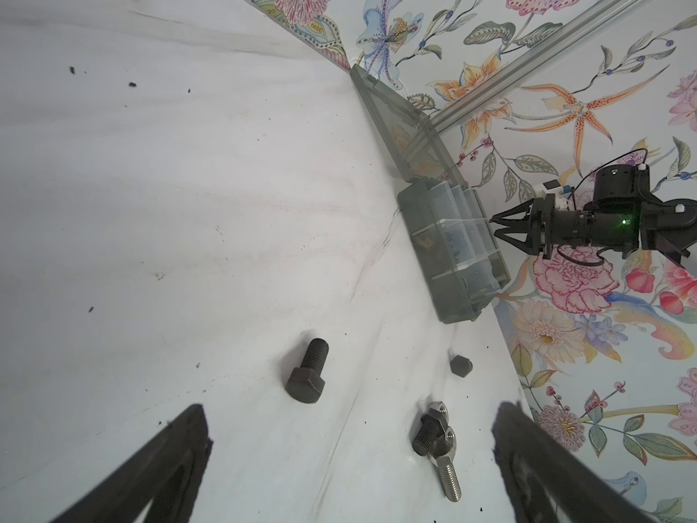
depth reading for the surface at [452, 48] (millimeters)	547
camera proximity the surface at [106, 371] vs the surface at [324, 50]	surface at [106, 371]
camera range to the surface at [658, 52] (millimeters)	505
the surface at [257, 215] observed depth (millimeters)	234
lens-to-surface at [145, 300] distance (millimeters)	161
